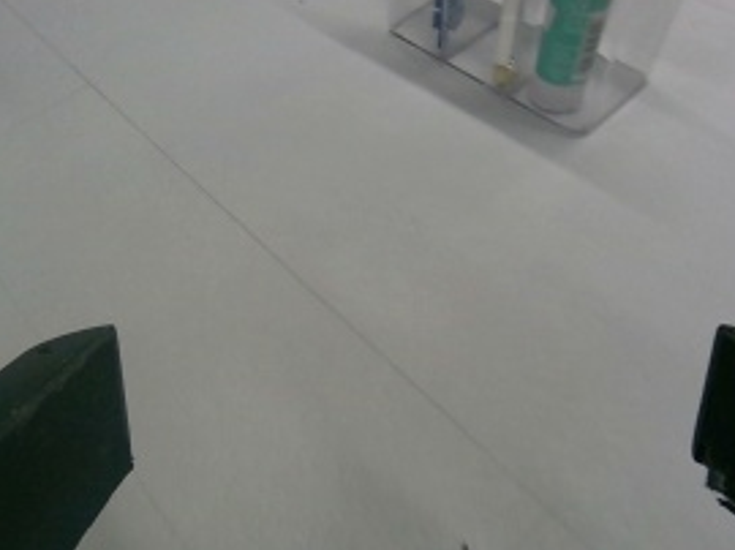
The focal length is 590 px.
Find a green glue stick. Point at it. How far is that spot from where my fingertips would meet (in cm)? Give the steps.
Where the fingertips would meet: at (402, 347), depth ≈ 11.2 cm
Green glue stick: at (553, 96), depth ≈ 26.5 cm
Forward = object depth − fingertip depth = 26.5 − 11.2 = 15.3 cm
Right of the fingertips ≈ 8.0 cm
Down from the fingertips ≈ -10.3 cm
Straight-line distance = √(forward² + right² + down²) = √(15.3² + 8.0² + (-10.3)²) = 20.1 cm
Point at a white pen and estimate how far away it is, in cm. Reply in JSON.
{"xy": [502, 47], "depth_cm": 26.6}
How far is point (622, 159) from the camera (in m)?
0.262
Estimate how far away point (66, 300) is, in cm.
24.2
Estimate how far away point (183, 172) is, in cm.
27.6
